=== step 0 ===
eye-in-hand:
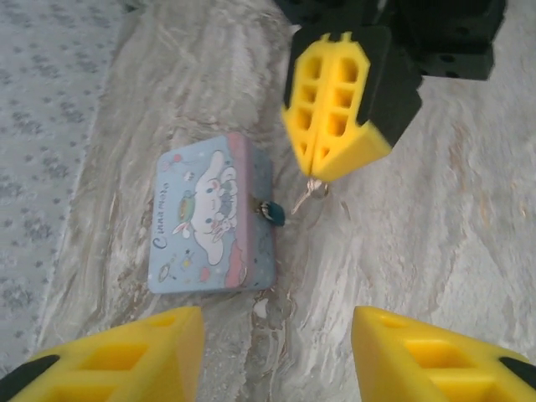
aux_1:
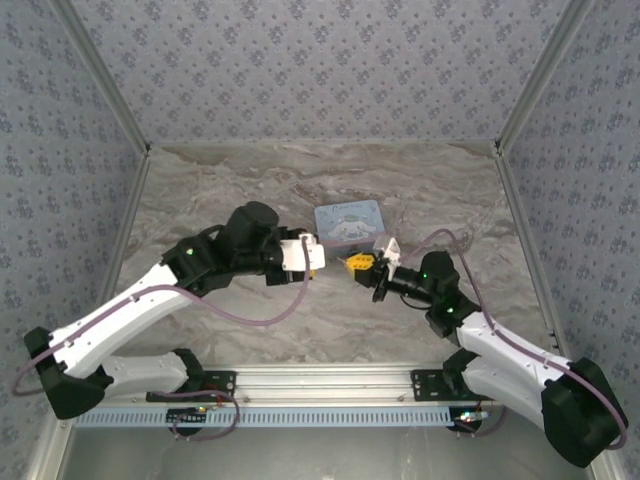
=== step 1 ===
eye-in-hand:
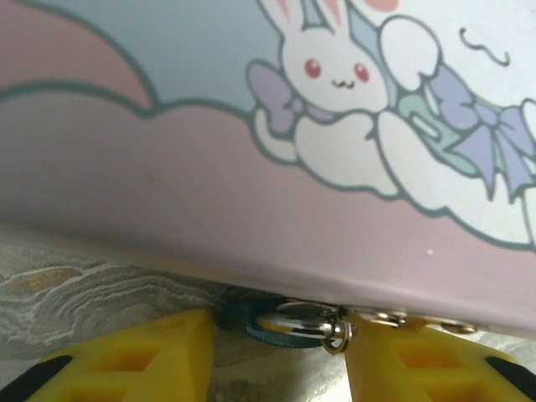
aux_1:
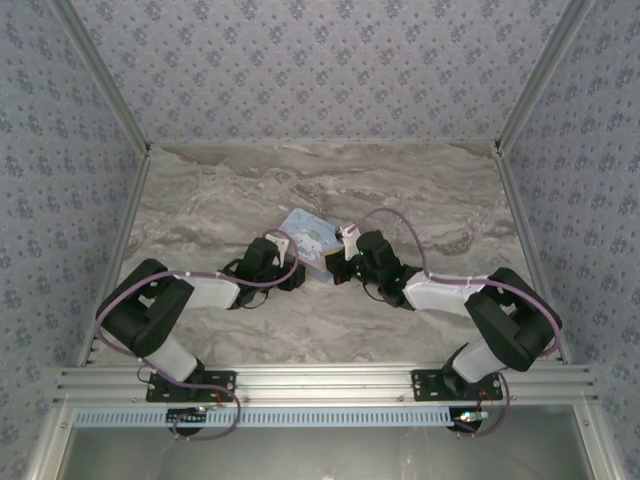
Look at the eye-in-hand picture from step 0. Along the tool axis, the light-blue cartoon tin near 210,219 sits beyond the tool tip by 24 cm.
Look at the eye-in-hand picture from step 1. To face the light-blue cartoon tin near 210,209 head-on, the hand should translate 1 cm to the left and 5 cm up.
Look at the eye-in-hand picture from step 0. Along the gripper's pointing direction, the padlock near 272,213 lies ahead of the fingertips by 27 cm.
